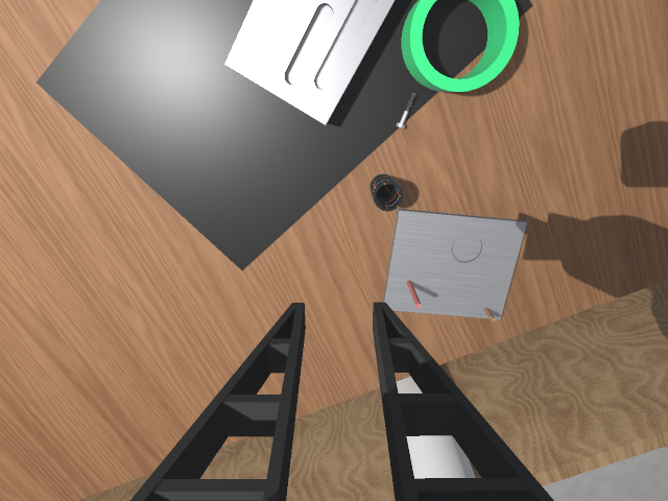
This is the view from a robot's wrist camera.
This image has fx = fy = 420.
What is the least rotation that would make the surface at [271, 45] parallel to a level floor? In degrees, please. 0
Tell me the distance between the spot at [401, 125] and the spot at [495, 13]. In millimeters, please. 130
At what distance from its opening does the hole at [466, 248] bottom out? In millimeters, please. 3
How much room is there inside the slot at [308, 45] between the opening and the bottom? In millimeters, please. 9
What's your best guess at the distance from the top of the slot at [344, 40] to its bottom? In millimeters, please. 6
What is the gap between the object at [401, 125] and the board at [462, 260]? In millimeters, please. 89
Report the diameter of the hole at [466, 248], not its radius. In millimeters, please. 36
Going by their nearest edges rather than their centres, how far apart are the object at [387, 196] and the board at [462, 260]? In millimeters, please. 17
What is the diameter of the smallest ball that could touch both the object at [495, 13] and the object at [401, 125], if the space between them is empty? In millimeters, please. 11
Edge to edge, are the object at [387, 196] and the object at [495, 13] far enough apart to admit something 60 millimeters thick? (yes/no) Yes
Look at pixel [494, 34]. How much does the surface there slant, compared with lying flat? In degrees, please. 90
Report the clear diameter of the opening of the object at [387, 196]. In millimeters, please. 26
